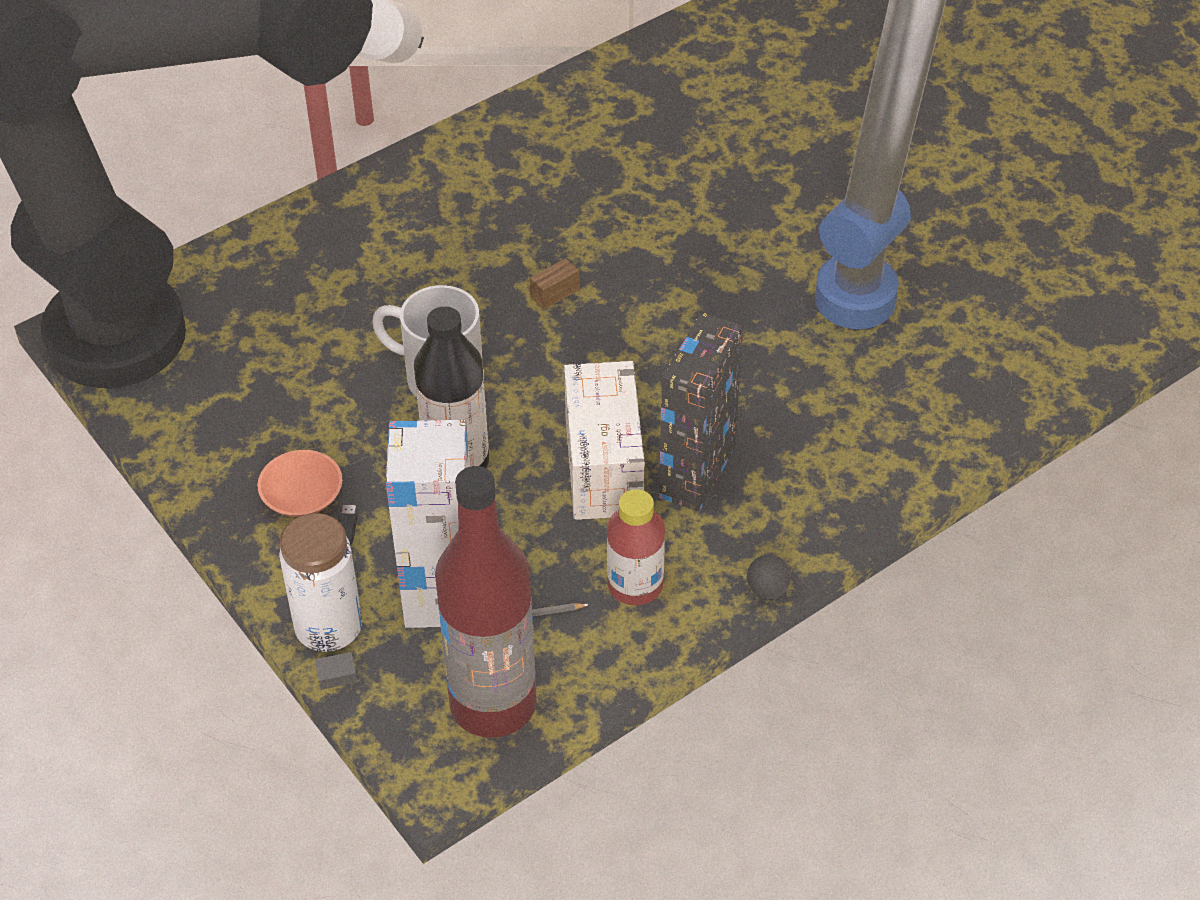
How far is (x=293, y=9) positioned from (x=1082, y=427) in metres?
0.841

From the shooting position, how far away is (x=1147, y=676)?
2.565 meters

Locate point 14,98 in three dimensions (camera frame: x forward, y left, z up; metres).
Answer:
(1.756, 0.490, 0.294)

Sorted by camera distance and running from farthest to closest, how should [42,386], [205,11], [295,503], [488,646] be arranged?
[42,386], [295,503], [205,11], [488,646]

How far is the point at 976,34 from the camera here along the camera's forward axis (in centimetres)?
240.7

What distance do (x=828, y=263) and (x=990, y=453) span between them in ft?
0.872

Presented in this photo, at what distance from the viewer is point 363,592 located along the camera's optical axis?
190.1 cm

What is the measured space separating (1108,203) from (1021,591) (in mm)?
612

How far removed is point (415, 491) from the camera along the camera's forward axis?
1.728m

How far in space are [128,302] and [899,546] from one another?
2.508 ft

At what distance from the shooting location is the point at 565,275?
2.118 m

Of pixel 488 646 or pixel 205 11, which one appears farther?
pixel 205 11

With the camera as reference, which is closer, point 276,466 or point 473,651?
point 473,651

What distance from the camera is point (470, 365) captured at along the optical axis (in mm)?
1882

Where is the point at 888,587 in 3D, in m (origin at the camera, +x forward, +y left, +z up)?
(2.654, -0.365, -0.174)

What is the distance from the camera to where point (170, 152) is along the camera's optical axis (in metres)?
3.193

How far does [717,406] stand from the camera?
1888mm
